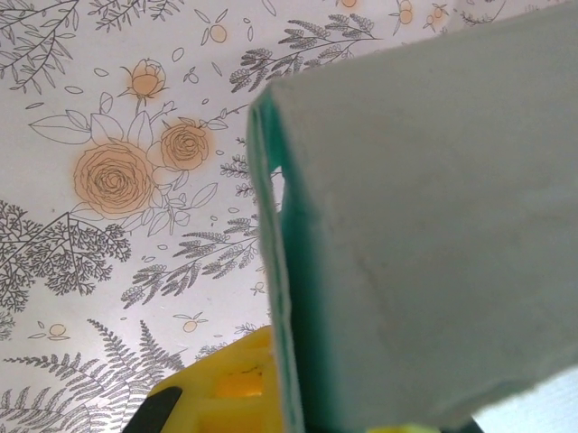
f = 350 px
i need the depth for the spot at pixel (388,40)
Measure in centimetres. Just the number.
24.1

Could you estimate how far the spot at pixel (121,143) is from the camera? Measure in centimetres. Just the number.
18.7

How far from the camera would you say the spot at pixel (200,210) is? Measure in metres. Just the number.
0.214

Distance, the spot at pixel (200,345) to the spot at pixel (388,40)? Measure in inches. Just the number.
9.7

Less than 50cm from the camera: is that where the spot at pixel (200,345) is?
Yep

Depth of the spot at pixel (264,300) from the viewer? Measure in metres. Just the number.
0.248

